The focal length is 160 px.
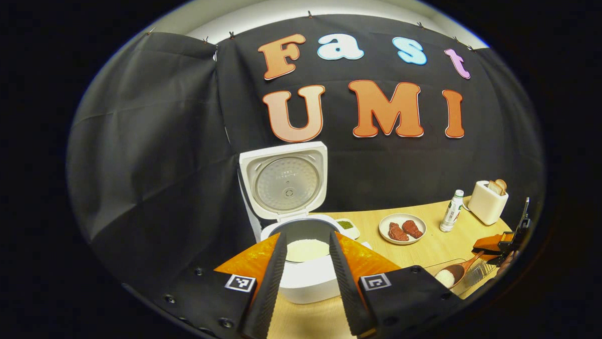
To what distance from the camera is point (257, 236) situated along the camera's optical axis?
106.7 centimetres

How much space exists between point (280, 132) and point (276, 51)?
1.806 feet

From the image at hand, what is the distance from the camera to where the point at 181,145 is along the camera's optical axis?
0.56 metres

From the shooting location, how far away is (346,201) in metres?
0.81

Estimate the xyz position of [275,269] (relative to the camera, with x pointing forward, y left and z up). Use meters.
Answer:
(0.087, 0.018, -0.076)

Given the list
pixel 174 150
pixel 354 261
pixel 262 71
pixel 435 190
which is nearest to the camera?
pixel 354 261

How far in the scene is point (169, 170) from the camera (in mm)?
485

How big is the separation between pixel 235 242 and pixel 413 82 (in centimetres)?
134.6

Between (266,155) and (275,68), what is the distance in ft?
2.17

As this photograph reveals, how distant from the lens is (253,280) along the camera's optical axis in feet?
0.21

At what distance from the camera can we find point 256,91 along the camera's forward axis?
789 millimetres

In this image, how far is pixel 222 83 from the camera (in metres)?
0.79

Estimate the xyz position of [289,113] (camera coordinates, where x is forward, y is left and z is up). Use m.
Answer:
(0.767, 0.058, 0.322)

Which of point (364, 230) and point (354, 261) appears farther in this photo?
point (364, 230)

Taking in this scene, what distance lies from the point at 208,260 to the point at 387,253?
2.584 feet

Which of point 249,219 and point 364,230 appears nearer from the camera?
point 364,230

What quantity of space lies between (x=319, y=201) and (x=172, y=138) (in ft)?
2.17

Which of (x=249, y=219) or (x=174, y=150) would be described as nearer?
(x=174, y=150)

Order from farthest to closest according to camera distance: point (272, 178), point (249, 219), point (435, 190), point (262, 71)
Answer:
point (249, 219)
point (262, 71)
point (435, 190)
point (272, 178)

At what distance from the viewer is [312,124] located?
74.1cm

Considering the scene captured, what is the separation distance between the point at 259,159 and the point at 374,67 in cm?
67.3

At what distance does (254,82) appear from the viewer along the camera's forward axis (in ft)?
2.54

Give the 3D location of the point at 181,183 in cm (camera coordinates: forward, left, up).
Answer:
(54.4, 51.4, -6.8)
